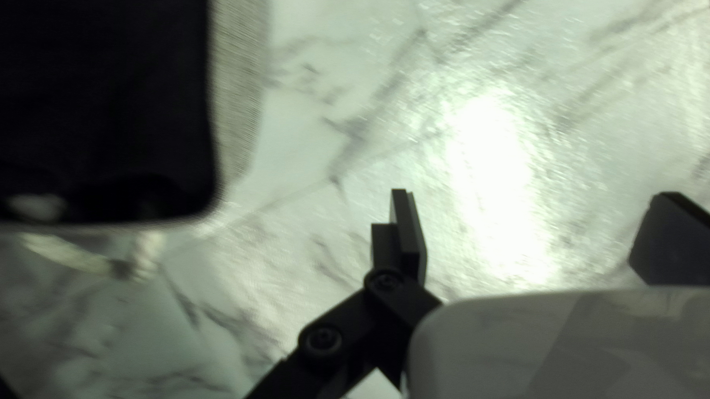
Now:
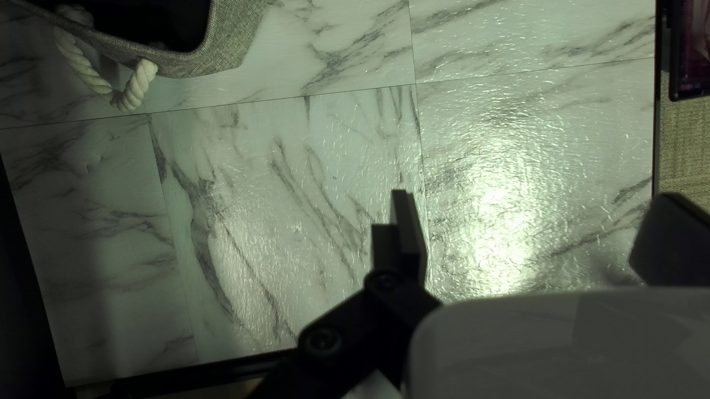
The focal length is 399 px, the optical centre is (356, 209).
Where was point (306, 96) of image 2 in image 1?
[334, 177]
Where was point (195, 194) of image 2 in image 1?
[238, 329]
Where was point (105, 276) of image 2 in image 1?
out of view
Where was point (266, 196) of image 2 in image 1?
[320, 302]
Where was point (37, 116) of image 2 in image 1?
[20, 308]
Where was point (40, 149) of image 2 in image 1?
[39, 343]
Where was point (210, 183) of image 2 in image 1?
[251, 310]
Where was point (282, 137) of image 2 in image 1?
[319, 233]
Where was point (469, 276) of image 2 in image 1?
hidden
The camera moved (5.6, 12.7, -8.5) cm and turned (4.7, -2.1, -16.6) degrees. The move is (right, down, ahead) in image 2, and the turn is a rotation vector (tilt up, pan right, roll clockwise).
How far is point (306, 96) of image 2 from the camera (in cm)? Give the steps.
In image 1: (334, 177)
Lens distortion: small
Without the rotation = (334, 177) rotated by (-4.7, 2.1, 16.6) degrees = (354, 207)
Parallax in y = 207 - 96 = 111 px
Pixels from centre = 207 - 209 = -2 px
Depth = (focal length * move down - pixels from centre * move ahead) / parallax = (399 * 12.7 - (-2) * (-8.5)) / 111 = (5067.3 - 17) / 111 = 5050.3 / 111 = 45.5 cm
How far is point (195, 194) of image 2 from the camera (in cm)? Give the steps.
In image 1: (238, 329)
Lens distortion: small
Without the rotation = (238, 329) rotated by (-4.7, 2.1, 16.6) degrees = (217, 326)
Parallax in y = 326 - 194 = 132 px
Pixels from centre = 326 - 209 = 117 px
Depth = (focal length * move down - pixels from centre * move ahead) / parallax = (399 * 12.7 - 117 * (-8.5)) / 132 = (5067.3 - (-994.5)) / 132 = 6061.8 / 132 = 45.9 cm
